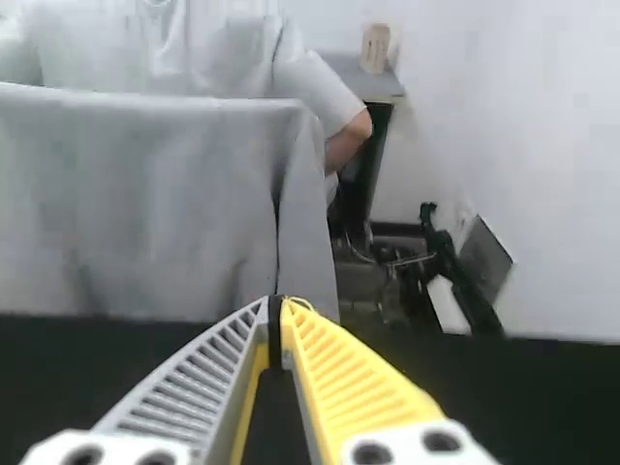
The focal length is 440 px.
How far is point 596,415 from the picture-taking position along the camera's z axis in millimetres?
476

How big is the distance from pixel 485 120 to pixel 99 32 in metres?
1.449

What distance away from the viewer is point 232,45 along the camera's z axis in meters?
0.882

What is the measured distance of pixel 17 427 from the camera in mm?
417

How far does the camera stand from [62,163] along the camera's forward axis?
59.6 cm

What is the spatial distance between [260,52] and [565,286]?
40.99 inches

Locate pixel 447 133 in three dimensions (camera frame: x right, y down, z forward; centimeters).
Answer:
(68.4, -43.5, 205.2)

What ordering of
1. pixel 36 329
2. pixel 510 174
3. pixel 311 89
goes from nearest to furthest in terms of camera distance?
1. pixel 36 329
2. pixel 311 89
3. pixel 510 174

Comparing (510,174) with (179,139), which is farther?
(510,174)

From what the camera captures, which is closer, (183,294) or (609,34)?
(183,294)

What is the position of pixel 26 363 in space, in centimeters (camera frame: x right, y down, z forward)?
(-29.1, 14.6, 47.1)

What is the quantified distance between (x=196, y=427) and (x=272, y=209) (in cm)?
63.2

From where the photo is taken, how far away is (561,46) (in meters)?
1.373

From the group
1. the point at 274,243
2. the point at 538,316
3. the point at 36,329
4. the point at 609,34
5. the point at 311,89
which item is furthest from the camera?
the point at 538,316

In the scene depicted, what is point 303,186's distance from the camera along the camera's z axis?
70.8 cm

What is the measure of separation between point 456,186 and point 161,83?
1455mm

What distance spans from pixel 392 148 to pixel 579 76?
90.0cm

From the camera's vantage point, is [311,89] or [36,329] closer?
[36,329]

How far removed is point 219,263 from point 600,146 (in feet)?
3.554

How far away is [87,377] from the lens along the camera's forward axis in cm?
46.4

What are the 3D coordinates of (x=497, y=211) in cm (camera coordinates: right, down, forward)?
(73.1, -5.7, 163.6)

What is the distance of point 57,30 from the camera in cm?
87.6

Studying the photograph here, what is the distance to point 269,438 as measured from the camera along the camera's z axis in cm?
43.0
